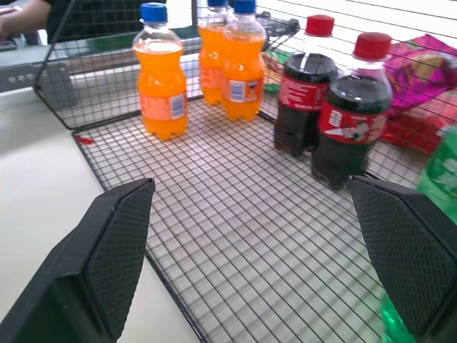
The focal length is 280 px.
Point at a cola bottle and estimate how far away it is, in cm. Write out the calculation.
Pixel: (310, 69)
Endpoints: (287, 150), (326, 16)
Size in the image = √((326 − 287)² + (150 − 16)²) = 140 px
True size ≈ 15.2 cm
Depth = focal length × true size ÷ size in the image = 280 × 15.2 ÷ 140 = 30.4 cm
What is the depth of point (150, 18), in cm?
30.8
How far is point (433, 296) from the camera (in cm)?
6.3
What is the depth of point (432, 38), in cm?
45.4
